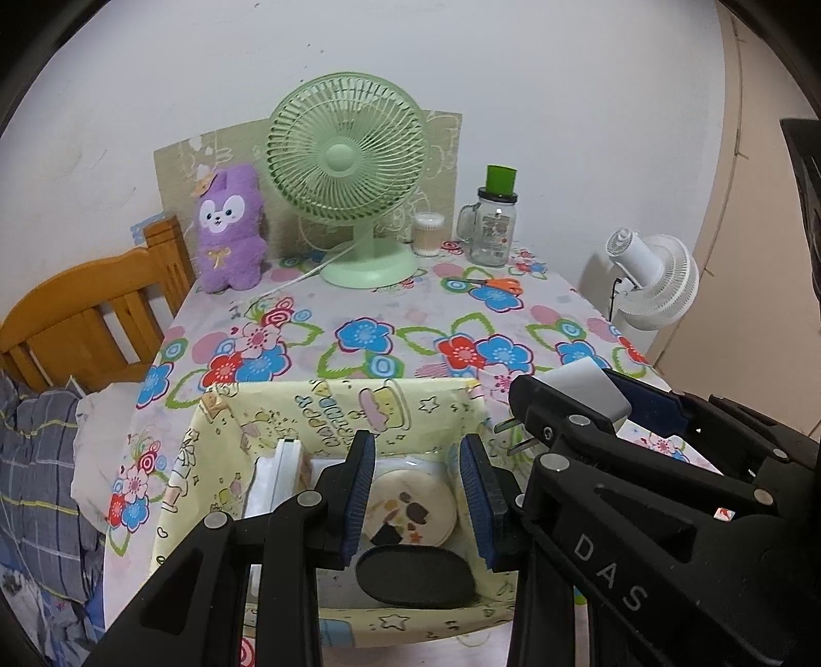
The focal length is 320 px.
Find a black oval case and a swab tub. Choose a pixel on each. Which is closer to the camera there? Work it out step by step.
Black oval case: pixel (415, 574), depth ≈ 16.3 cm
Swab tub: pixel (428, 234), depth ≈ 56.1 cm
Compare the depths: 16.3 < 56.1
Closer to the camera: black oval case
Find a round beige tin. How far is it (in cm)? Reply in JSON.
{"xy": [410, 507], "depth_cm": 22.0}
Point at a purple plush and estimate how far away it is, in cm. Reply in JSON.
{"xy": [231, 226], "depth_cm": 42.2}
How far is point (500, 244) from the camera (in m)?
0.529
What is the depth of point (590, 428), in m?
0.079
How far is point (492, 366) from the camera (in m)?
0.365
